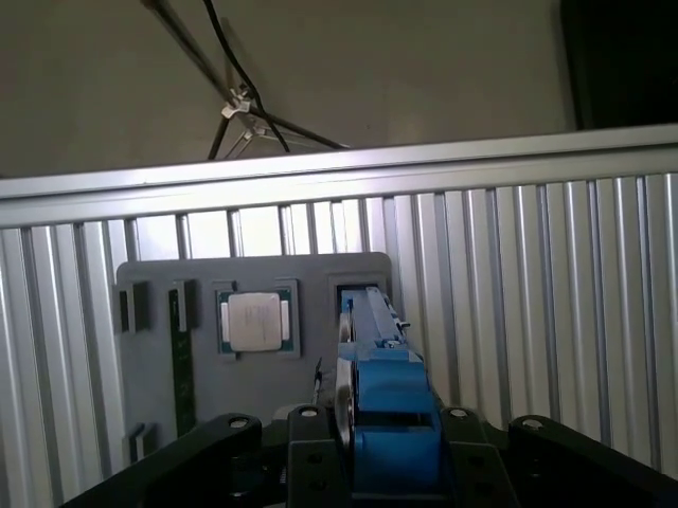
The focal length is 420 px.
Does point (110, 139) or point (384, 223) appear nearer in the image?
point (384, 223)

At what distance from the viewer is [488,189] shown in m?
0.343

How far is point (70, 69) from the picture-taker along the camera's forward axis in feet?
3.718

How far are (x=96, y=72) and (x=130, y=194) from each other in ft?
3.457

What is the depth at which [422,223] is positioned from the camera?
337 mm

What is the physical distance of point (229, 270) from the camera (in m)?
0.321

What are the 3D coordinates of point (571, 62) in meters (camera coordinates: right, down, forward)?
(0.624, -0.528, 1.111)

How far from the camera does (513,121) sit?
113.2cm

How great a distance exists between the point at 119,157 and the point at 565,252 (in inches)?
44.80

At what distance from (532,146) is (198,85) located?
1038 millimetres

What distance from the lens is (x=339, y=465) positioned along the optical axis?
86 millimetres

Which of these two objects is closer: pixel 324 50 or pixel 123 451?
pixel 123 451

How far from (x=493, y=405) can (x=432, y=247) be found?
137 millimetres

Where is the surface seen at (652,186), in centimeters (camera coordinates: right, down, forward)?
(25.6, -6.0, 33.8)

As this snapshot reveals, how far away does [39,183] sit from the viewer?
325 millimetres

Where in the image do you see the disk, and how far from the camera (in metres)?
(381, 393), 0.115 metres

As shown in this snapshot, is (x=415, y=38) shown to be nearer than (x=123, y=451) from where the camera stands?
No

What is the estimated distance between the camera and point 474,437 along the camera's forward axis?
0.327 feet
